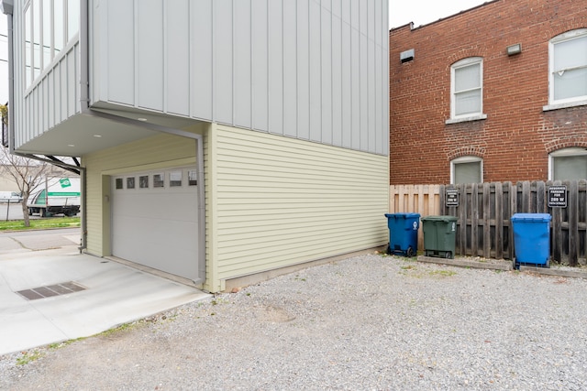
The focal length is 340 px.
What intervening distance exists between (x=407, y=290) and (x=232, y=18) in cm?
541

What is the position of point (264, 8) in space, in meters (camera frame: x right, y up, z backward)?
(-0.53, 3.42, -6.31)

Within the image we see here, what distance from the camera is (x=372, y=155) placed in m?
9.47

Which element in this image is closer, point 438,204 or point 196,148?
point 196,148

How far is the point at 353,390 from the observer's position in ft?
9.38

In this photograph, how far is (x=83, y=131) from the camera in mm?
6320

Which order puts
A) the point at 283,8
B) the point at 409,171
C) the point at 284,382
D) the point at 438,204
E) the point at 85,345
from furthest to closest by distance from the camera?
the point at 409,171
the point at 438,204
the point at 283,8
the point at 85,345
the point at 284,382

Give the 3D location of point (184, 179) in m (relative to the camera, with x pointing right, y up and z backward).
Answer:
(-2.07, 0.31, -6.57)

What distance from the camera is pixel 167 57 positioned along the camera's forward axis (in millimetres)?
4938

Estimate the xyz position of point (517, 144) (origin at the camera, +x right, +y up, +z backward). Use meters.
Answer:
(5.98, 1.37, -9.20)

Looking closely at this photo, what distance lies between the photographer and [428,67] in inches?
423

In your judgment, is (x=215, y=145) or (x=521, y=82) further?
(x=521, y=82)

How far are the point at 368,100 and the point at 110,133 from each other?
6251 mm

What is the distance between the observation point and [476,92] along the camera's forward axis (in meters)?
9.97

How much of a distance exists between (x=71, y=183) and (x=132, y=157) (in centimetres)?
2355

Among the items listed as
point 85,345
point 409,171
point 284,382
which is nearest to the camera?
point 284,382

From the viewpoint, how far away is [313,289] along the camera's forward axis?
5.84 m

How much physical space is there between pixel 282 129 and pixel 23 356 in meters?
5.01

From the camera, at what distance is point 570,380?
115 inches

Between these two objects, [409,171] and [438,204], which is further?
[409,171]

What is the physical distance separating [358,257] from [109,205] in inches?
263

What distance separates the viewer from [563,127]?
8.58 meters

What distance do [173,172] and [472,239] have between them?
6.96 m
